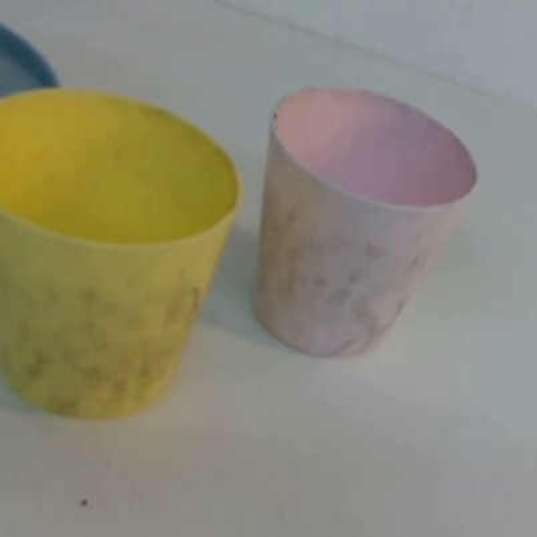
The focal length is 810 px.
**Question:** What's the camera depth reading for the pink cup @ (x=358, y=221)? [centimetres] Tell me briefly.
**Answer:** Measured from the camera, the pink cup @ (x=358, y=221) is 31.1 cm away.

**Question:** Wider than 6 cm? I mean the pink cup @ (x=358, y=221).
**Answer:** yes

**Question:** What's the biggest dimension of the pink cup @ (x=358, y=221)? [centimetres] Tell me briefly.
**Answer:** End to end, the pink cup @ (x=358, y=221) spans about 12.1 cm.

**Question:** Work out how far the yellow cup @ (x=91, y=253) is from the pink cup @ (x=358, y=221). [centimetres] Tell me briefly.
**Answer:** The yellow cup @ (x=91, y=253) and the pink cup @ (x=358, y=221) sit about 10.5 cm from each other.

